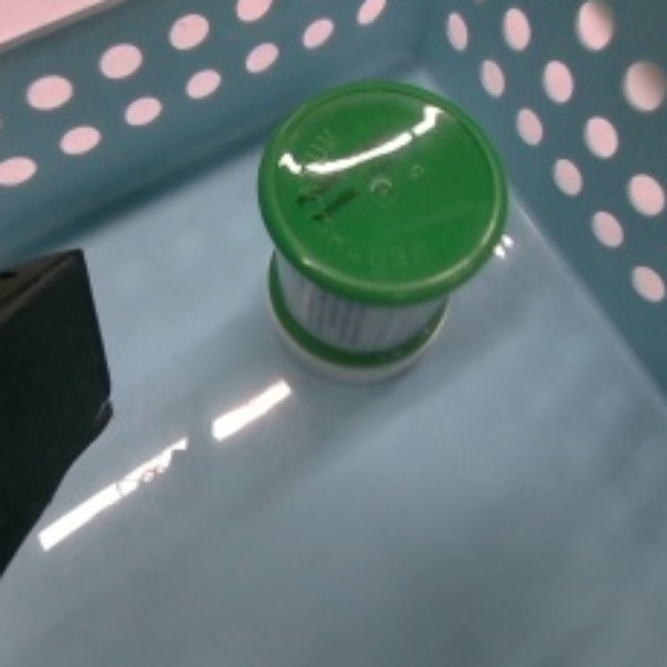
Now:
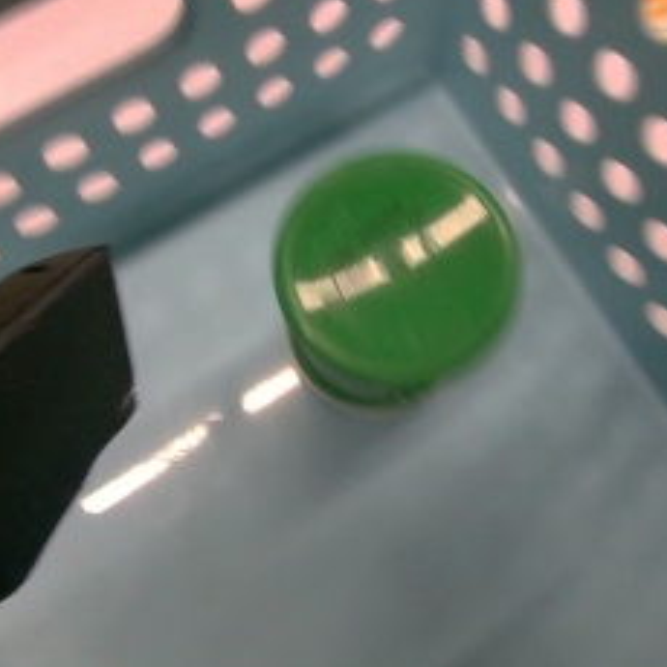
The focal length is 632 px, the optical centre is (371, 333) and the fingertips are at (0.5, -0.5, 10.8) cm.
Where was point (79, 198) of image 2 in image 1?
[61, 148]
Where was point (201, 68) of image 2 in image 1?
[193, 20]
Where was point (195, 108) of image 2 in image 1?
[183, 65]
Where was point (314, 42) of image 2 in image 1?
[303, 7]
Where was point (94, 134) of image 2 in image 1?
[81, 77]
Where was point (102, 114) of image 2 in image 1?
[92, 57]
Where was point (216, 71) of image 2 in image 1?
[206, 25]
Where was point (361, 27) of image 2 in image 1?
out of view
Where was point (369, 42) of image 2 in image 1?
[355, 15]
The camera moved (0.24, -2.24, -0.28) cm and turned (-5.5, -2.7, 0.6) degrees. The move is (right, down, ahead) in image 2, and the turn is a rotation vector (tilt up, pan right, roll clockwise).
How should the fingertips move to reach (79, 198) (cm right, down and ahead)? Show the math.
Same point in image 1: (61, 148)
Lens distortion: small
Without the rotation = (61, 148) rotated by (5.5, 2.7, -0.6) degrees = (85, 88)
Shift in y = 88 - 198 = -110 px
Pixels from centre = 88 - 333 = -245 px
Depth = (focal length · move down - pixels from centre · move ahead) / shift = (632 · (-2.24) - (-245) · (-0.28)) / (-110) = (-1415.68 - 68.6) / (-110) = -1484.28 / (-110) = 13.5 cm
Right of the camera = (x - centre x) · depth / focal length = (79 - 371) · 13.5 / 632 = -6.2 cm
Down from the camera = (y - centre y) · depth / focal length = (198 - 333) · 13.5 / 632 = -2.9 cm
Offset = (right, down, depth) - fingertips = (-6.2, -2.9, 13.5) - (0.5, -0.5, 10.8) = (-6.7, -2.4, 2.7) cm
Would closing now pinch that exact spot? no
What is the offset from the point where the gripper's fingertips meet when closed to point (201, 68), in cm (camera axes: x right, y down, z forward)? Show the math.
Same point in image 1: (193, 20)
Lens distortion: small
Without the rotation = (193, 20) rotated by (5.5, 2.7, -0.6) degrees = (212, -53)
Shift in y = -53 - 68 = -121 px
Pixels from centre = -53 - 333 = -386 px
Depth = (focal length · move down - pixels from centre · move ahead) / shift = (632 · (-2.24) - (-386) · (-0.28)) / (-121) = (-1415.68 - 108.08) / (-121) = -1523.76 / (-121) = 12.6 cm
Right of the camera = (x - centre x) · depth / focal length = (201 - 371) · 12.6 / 632 = -3.4 cm
Down from the camera = (y - centre y) · depth / focal length = (68 - 333) · 12.6 / 632 = -5.3 cm
Offset = (right, down, depth) - fingertips = (-3.4, -5.3, 12.6) - (0.5, -0.5, 10.8) = (-3.9, -4.8, 1.8) cm
Would closing now pinch that exact spot? no
